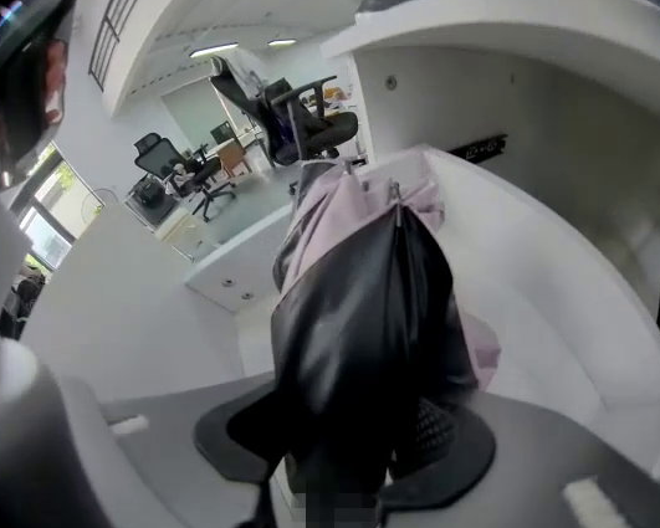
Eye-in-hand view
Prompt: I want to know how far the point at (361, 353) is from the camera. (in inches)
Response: It's 2.8 in away.

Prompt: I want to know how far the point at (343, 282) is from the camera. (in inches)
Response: It's 3.0 in away.

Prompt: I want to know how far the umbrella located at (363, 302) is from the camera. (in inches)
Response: It's 2.9 in away.

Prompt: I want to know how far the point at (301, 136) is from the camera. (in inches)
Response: It's 34.6 in away.

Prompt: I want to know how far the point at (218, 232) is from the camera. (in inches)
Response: It's 59.7 in away.

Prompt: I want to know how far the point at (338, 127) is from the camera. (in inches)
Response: It's 36.9 in away.

